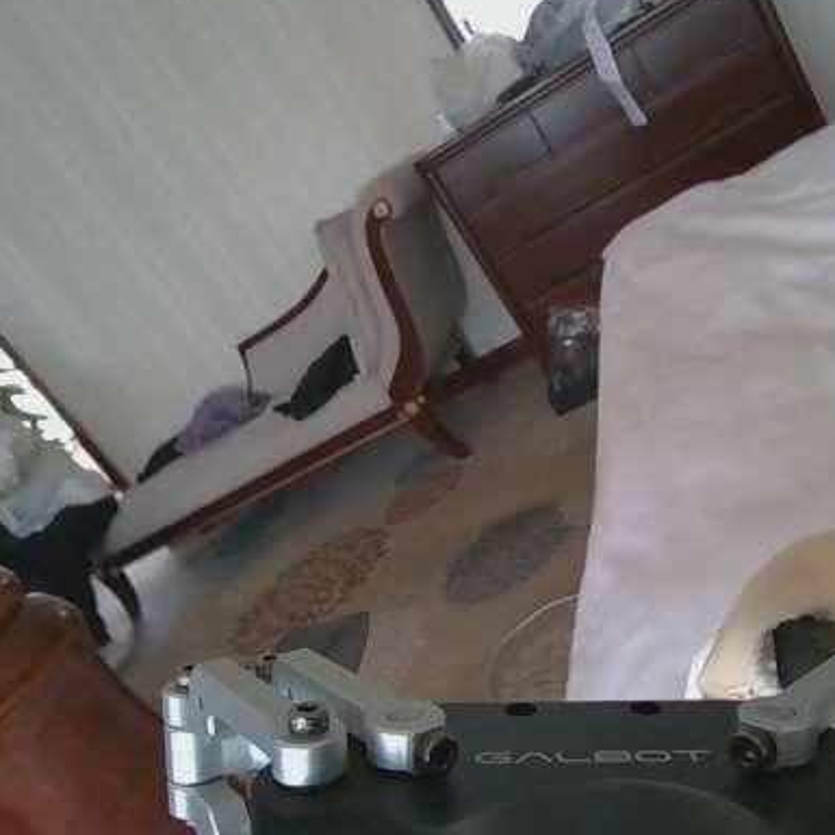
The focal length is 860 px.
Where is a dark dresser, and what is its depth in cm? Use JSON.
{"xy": [538, 183], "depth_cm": 274.3}
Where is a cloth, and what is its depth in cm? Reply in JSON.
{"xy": [42, 480], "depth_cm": 314.2}
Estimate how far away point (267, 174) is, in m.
3.318
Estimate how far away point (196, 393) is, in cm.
377.2
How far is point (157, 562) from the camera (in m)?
3.936
